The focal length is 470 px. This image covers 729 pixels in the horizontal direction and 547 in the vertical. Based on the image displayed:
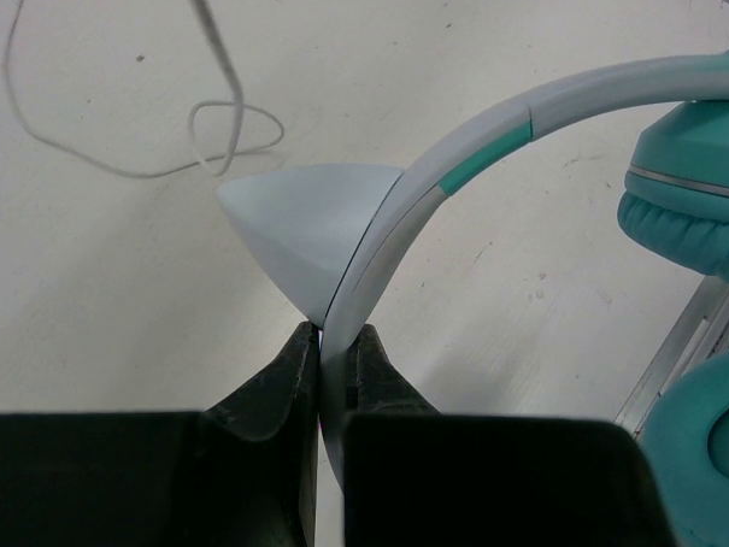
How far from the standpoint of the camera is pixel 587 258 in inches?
15.09

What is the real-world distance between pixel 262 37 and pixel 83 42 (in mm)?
149

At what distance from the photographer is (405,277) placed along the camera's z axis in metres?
0.370

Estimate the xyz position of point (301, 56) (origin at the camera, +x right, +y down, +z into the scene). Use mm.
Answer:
(-54, -186, 406)

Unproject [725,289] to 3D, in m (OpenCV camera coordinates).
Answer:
(0.293, 0.013, 0.384)

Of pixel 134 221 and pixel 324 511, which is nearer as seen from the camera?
pixel 324 511

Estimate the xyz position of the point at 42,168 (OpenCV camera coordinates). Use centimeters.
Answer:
(-25.5, -8.4, 36.8)

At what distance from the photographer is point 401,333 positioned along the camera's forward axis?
0.360 meters

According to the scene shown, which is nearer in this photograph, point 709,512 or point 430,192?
point 430,192

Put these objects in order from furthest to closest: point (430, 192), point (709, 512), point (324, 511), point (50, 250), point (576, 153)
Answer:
point (576, 153), point (50, 250), point (324, 511), point (709, 512), point (430, 192)

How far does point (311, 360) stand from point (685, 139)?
9.9 cm

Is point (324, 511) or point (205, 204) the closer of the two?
point (324, 511)

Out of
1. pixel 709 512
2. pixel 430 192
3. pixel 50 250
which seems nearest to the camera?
pixel 430 192

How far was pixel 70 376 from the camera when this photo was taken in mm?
337

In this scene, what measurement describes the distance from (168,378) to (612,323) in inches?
13.50

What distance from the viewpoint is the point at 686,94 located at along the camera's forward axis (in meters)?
0.103

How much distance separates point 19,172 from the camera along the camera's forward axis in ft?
1.202

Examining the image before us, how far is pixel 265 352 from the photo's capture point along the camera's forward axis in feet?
1.149

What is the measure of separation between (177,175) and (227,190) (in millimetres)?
269

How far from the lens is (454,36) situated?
421 millimetres

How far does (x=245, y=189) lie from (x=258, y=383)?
2.38 inches

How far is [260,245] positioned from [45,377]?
299 mm

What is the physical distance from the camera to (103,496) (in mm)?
32
